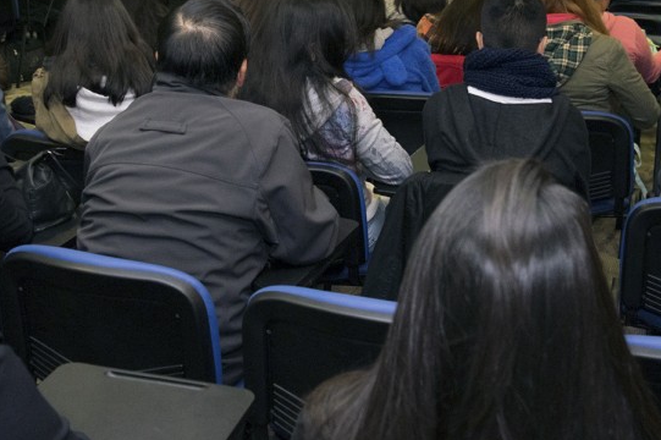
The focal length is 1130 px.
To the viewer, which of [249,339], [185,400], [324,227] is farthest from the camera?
[324,227]

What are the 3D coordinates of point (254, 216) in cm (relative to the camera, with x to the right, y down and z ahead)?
(-16, -1, 240)

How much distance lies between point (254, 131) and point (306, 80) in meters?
0.90

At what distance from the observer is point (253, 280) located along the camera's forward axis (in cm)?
249

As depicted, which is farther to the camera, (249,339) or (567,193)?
(249,339)

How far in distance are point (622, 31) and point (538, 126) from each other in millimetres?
2553

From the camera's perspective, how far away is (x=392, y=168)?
343 cm

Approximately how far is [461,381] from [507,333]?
0.07 m

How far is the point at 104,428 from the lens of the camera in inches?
65.6

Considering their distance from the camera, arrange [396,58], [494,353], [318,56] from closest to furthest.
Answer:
[494,353] < [318,56] < [396,58]

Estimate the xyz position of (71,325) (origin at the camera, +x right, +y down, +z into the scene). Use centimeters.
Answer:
(-53, 22, 232)

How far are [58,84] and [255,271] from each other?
54.7 inches

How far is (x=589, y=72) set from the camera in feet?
13.9

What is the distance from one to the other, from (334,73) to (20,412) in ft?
6.71

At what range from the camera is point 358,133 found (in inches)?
132

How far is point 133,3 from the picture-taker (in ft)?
17.6

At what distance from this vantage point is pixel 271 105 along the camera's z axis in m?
3.29

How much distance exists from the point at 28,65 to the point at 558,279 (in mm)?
8168

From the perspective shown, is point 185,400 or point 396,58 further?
point 396,58

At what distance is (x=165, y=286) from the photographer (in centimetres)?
210

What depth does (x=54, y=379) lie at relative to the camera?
1.84m

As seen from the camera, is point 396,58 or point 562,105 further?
point 396,58

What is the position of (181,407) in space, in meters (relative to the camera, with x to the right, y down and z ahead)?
(-0.23, 0.28, 1.73)
